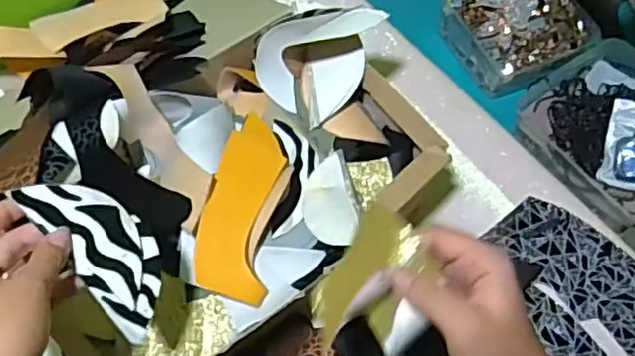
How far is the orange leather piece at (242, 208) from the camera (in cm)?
52.0
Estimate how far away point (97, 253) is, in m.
0.427
